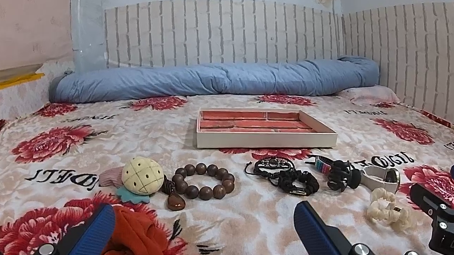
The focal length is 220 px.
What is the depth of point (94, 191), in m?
0.305
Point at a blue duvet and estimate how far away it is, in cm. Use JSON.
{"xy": [319, 77], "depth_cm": 104.2}
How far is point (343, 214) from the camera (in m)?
0.218
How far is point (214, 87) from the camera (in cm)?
106.3
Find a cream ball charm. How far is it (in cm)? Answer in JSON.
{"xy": [142, 175], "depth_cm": 28.8}
